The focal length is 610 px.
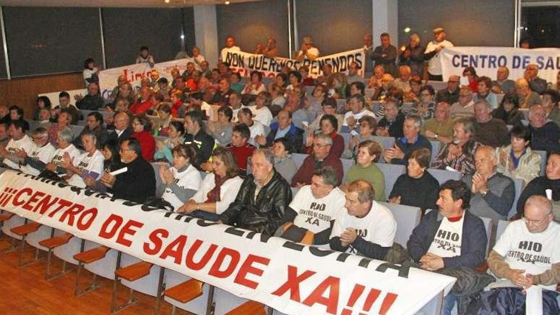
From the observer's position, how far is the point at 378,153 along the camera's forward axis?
539cm

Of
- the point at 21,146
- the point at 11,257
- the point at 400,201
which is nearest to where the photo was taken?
the point at 400,201

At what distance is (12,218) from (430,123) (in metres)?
4.86

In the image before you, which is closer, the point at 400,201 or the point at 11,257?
the point at 400,201

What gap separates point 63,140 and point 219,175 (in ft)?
7.97

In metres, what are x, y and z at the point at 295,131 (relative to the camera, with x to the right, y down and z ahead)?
(0.19, -0.32, 7.57)

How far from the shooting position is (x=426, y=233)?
13.6ft

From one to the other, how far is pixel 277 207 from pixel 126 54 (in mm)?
11456

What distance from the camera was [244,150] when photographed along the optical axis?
6.69 metres

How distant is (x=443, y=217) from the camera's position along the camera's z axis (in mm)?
4102

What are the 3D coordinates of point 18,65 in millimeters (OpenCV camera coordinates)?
(-5706, -2015, 13375)

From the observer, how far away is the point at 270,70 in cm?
1338

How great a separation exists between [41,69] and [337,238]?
1137 centimetres

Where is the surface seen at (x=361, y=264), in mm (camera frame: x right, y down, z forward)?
(480, 632, 3619)

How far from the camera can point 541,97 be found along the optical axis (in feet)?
26.6

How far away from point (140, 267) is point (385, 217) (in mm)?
1912

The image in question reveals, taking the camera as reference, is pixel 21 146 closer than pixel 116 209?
No

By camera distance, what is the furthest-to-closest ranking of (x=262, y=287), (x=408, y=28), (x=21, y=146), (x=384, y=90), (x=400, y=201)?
(x=408, y=28)
(x=384, y=90)
(x=21, y=146)
(x=400, y=201)
(x=262, y=287)

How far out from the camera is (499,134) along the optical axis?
263 inches

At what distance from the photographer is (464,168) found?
565 centimetres

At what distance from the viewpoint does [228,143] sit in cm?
767

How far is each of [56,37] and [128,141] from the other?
9.31 metres

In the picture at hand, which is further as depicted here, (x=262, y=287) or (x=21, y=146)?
(x=21, y=146)
